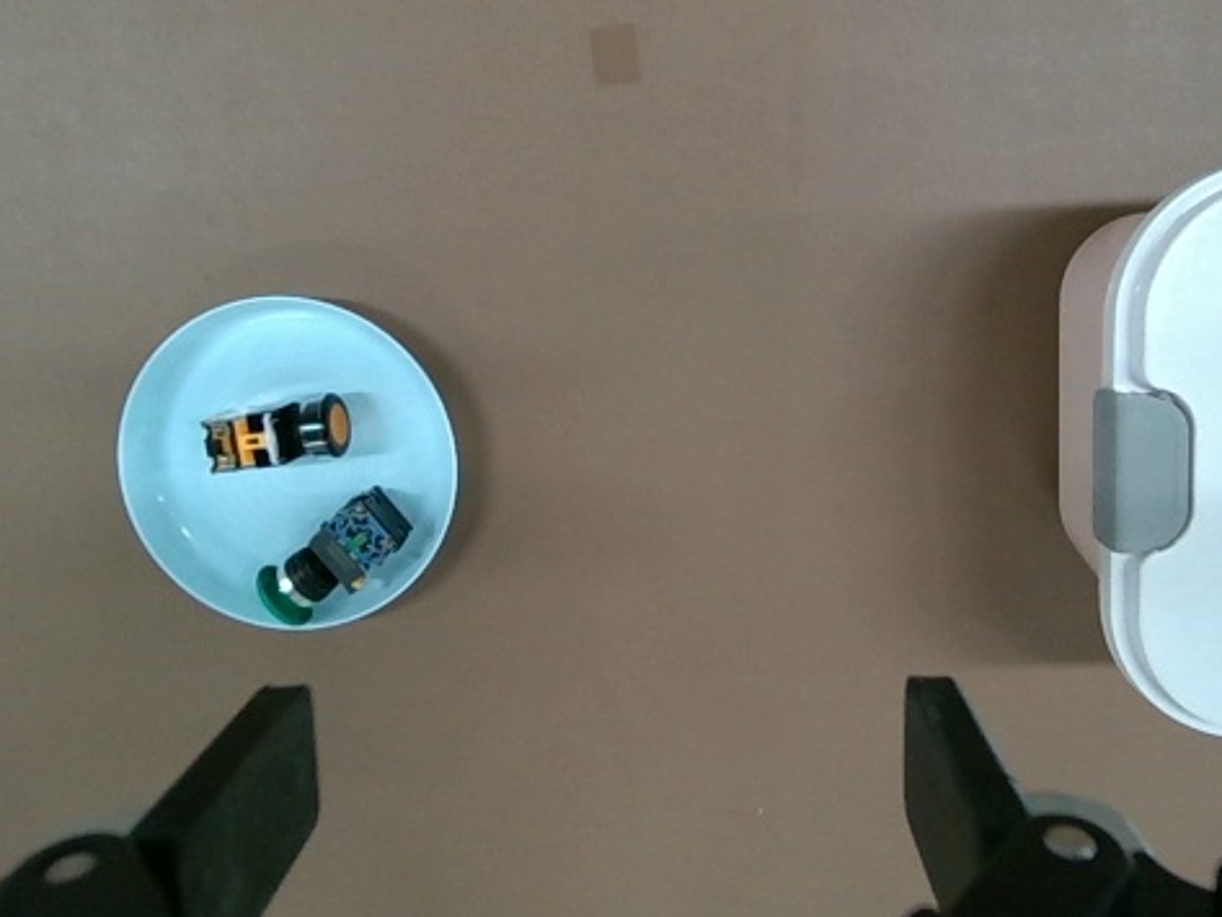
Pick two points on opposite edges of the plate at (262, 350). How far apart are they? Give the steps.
Physical size ~ 18.4 cm
Opposite edges: (120, 463), (455, 463)
Size in the image = 455 - 120 = 335 px
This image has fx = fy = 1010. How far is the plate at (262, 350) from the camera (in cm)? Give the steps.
Distance from the camera = focal length * physical size / size in the image = 1010 * 18.4 / 335 = 55.5 cm
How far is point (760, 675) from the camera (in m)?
0.57
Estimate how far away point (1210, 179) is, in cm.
38.7
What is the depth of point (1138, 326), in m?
0.39
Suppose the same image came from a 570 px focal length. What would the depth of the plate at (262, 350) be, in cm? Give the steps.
Distance from the camera = focal length * physical size / size in the image = 570 * 18.4 / 335 = 31.3 cm
